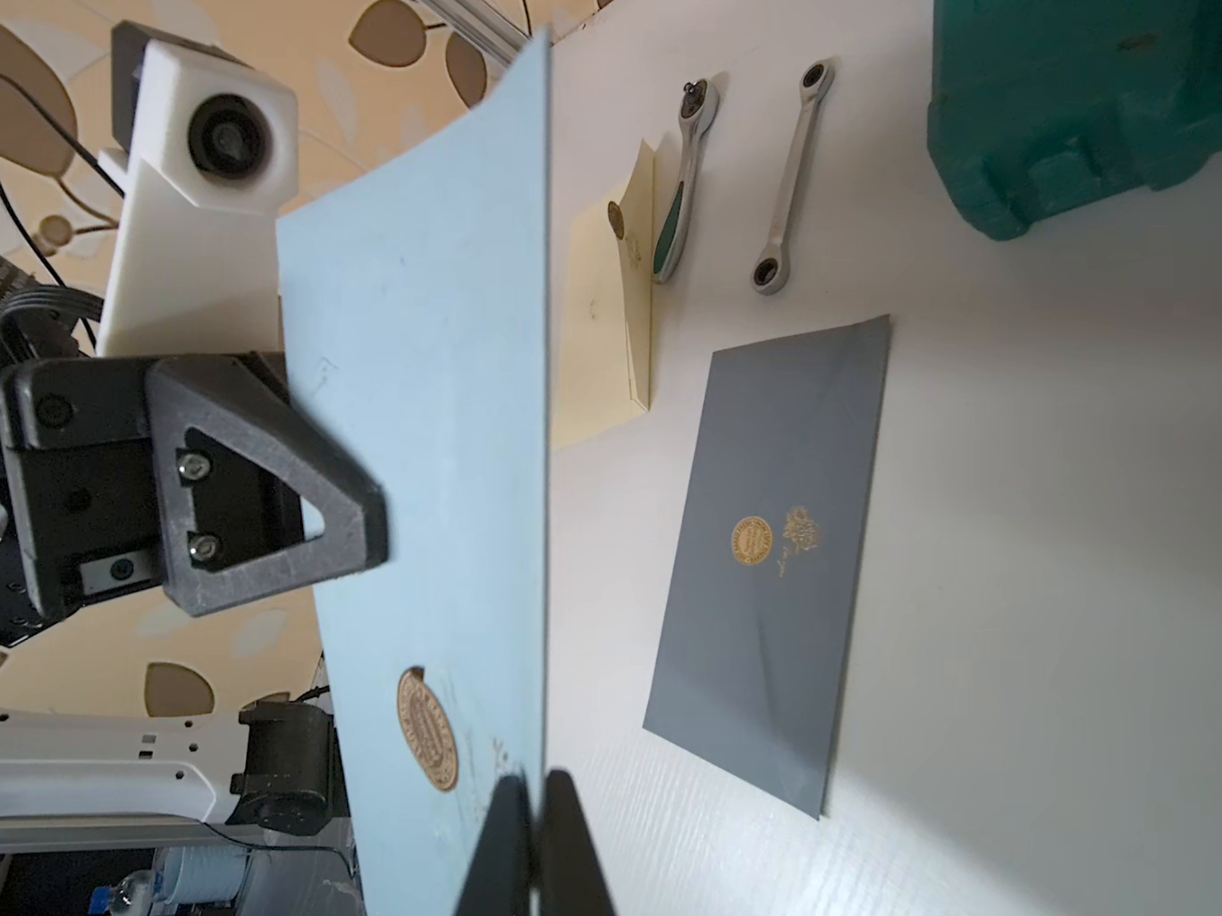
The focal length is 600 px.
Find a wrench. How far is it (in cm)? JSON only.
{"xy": [789, 176], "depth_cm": 36.3}
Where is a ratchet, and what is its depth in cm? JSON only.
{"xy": [678, 187], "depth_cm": 44.5}
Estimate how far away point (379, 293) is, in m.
0.130
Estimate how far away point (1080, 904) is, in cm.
19.2
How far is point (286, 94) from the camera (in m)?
0.183
